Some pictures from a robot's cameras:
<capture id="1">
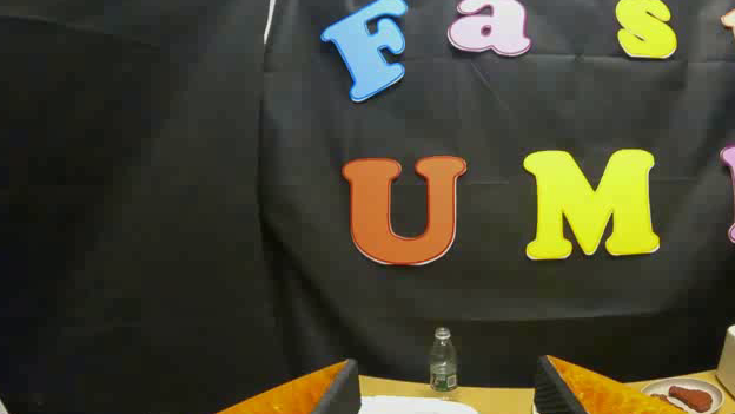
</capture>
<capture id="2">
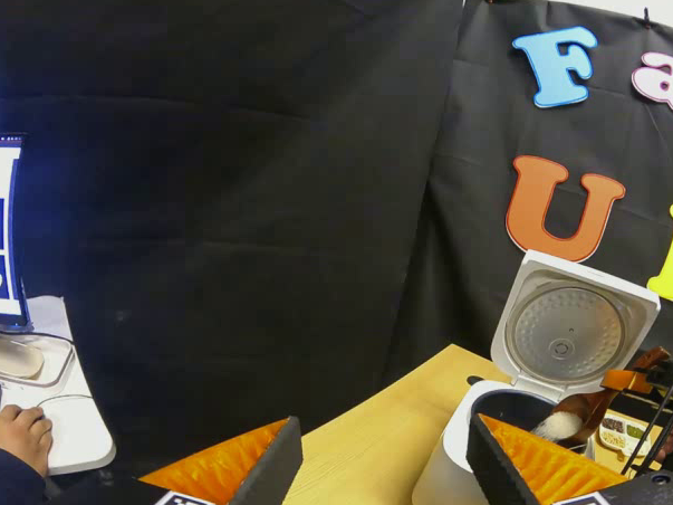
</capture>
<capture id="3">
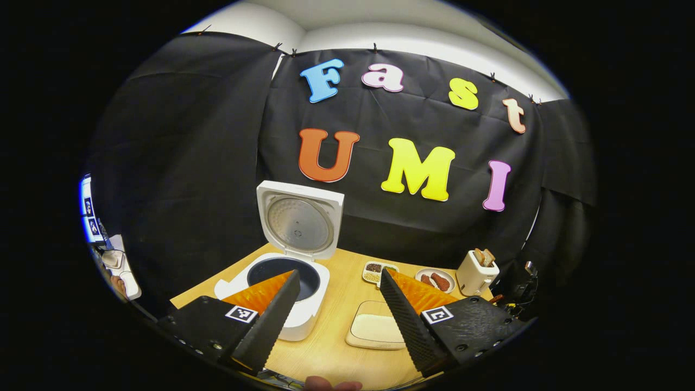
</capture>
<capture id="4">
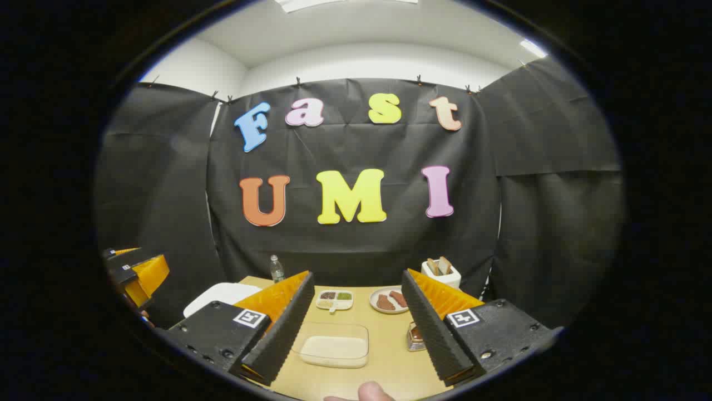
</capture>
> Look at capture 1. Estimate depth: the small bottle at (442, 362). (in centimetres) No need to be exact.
Roughly 65 centimeters
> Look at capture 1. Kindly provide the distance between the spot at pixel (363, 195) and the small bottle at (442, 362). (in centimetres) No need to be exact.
Roughly 48 centimeters
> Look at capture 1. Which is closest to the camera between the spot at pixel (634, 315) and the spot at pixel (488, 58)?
The spot at pixel (634, 315)
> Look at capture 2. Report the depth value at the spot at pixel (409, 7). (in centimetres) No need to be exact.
Roughly 74 centimeters
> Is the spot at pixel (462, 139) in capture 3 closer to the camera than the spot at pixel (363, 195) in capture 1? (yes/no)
Yes
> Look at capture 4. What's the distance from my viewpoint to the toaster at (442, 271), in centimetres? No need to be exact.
Roughly 67 centimeters
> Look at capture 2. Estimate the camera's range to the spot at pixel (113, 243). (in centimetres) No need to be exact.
Roughly 57 centimeters
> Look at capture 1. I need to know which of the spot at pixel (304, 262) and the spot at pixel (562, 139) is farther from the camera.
The spot at pixel (304, 262)
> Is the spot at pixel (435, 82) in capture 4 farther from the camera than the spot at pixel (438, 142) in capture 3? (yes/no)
Yes
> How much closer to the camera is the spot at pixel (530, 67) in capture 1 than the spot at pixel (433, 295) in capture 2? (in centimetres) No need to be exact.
19 centimeters
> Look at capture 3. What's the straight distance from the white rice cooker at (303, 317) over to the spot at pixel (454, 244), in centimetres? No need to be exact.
Roughly 82 centimeters
